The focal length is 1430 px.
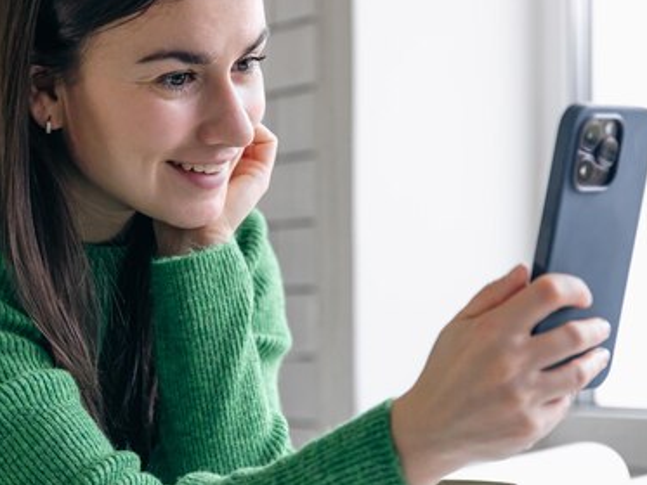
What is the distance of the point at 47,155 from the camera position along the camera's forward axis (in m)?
1.21

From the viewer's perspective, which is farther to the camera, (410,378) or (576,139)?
(410,378)

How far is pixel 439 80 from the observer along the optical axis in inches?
72.0

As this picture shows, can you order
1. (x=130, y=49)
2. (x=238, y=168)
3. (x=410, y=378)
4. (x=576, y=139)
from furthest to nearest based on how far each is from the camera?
1. (x=410, y=378)
2. (x=238, y=168)
3. (x=130, y=49)
4. (x=576, y=139)

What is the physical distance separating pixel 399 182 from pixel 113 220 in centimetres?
57

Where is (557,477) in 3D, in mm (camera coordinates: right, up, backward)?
(235, -236, -1441)

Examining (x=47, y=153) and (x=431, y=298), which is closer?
(x=47, y=153)

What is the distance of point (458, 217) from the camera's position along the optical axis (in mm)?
1848

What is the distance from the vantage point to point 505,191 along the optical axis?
1.90m

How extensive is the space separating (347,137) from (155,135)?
63 cm

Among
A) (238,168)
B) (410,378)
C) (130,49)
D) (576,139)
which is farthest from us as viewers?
(410,378)

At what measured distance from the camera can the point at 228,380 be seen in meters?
1.25

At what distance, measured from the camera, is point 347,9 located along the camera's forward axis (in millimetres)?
1745

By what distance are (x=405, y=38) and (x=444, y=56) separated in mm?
72

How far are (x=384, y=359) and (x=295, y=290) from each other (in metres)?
0.15

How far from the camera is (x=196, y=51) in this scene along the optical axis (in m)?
1.12

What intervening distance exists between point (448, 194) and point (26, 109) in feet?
2.57

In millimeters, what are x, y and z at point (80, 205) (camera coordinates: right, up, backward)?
(-215, 33, -1275)

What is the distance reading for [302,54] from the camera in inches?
71.1

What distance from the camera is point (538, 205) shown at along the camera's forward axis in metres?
1.92

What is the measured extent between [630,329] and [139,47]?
0.99m

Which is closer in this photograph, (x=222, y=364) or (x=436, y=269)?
(x=222, y=364)

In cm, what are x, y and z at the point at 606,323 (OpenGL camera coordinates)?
(16, -5, -81)
